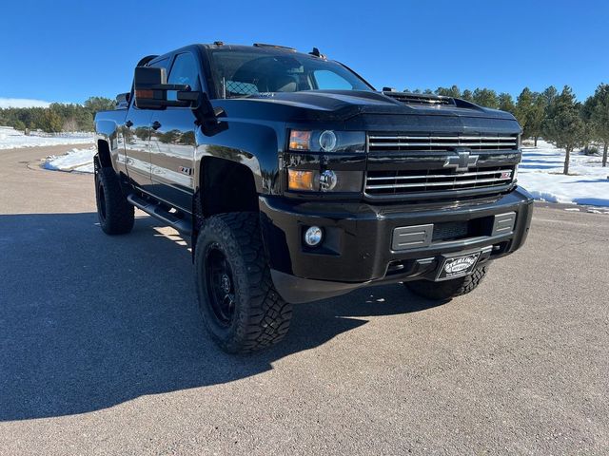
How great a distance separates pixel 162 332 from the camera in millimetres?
3264

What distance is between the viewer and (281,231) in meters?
2.39

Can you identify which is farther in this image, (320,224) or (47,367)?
(47,367)

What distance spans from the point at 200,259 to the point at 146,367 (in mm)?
760

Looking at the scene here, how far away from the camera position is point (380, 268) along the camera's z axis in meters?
2.39

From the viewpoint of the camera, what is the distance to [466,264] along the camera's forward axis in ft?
8.98

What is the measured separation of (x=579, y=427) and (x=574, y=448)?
18 centimetres

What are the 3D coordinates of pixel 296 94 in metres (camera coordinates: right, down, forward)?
(-0.05, -0.86, 3.02)

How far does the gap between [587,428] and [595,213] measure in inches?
299

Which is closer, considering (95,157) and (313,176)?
(313,176)

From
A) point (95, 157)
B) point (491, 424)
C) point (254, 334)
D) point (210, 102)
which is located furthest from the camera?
point (95, 157)

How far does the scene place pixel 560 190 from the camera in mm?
12289

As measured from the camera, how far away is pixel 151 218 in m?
7.50

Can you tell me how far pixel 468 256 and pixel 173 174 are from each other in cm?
248

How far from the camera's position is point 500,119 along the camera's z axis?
295 centimetres

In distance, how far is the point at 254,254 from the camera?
106 inches

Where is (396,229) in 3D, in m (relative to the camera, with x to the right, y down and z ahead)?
(0.47, 0.01, 2.38)

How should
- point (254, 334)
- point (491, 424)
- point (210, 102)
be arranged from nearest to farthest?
point (491, 424), point (254, 334), point (210, 102)

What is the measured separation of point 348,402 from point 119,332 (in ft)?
5.71

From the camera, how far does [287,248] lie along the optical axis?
7.84ft

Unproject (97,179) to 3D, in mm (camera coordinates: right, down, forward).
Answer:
(-2891, -685, 6547)

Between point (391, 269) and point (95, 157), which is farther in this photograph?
point (95, 157)

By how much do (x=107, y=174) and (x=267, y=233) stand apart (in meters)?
4.49
